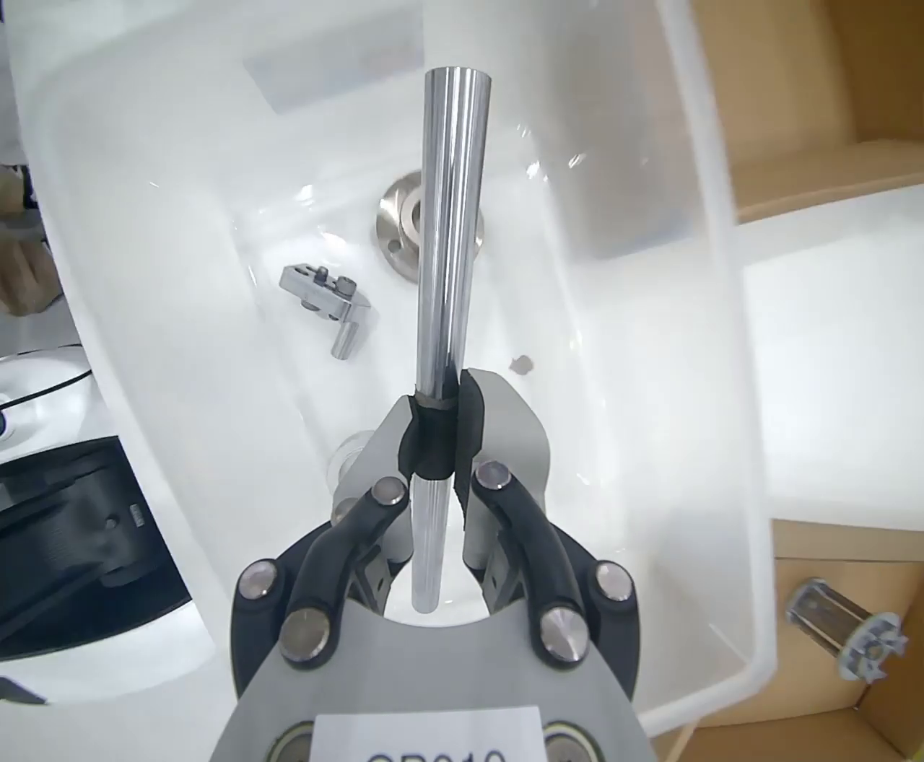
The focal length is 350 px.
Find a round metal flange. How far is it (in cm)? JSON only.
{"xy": [395, 226], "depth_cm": 18.4}
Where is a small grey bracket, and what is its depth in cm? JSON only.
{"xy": [325, 296], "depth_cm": 17.0}
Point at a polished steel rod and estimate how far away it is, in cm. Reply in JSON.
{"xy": [452, 217], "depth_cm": 9.5}
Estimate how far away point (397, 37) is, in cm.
16.9
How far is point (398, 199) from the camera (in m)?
0.182
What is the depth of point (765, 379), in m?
0.216
